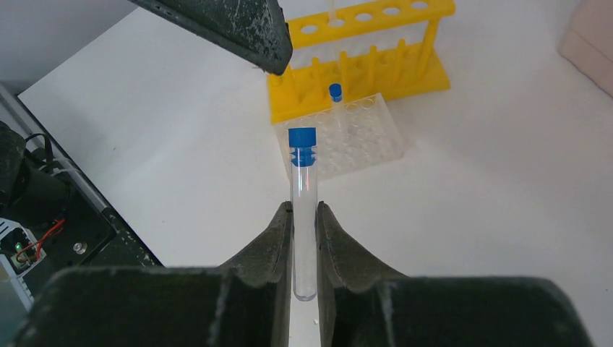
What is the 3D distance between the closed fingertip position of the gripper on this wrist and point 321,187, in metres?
0.216

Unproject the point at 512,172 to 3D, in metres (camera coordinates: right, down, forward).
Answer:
(0.225, -0.001, 0.342)

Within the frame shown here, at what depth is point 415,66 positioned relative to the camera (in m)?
0.406

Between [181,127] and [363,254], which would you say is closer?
[363,254]

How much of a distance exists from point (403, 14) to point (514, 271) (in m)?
0.292

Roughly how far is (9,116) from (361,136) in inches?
21.45

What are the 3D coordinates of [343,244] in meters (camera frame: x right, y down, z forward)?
(0.010, 0.022, 0.095)

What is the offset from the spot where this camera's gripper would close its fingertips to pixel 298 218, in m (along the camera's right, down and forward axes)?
(-0.003, 0.003, -0.009)

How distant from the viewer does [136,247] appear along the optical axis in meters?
0.362

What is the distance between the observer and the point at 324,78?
1.378ft

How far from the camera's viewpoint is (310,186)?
0.142 m

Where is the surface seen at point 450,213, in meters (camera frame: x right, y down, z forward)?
(0.151, 0.043, 0.332)

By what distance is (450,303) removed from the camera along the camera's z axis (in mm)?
32

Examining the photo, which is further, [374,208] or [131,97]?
[131,97]

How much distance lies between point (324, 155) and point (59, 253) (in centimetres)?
33.3

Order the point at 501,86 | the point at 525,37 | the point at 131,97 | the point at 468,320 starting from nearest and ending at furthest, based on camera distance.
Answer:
1. the point at 468,320
2. the point at 501,86
3. the point at 525,37
4. the point at 131,97

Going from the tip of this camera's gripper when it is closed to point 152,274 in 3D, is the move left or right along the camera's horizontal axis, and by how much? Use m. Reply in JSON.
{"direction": "left", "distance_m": 0.016}

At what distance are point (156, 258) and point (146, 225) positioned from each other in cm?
4.3

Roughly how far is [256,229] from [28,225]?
10.68 inches

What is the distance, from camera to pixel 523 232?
1.028ft

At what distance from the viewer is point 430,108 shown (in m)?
0.392

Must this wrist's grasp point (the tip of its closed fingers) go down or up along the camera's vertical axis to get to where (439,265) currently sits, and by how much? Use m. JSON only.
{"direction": "down", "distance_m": 0.075}

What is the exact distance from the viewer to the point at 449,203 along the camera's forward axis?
0.337 m

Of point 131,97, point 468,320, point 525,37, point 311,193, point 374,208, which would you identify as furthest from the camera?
point 131,97

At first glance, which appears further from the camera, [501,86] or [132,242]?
[501,86]

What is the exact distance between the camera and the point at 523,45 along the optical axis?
414mm

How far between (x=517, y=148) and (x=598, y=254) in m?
0.127
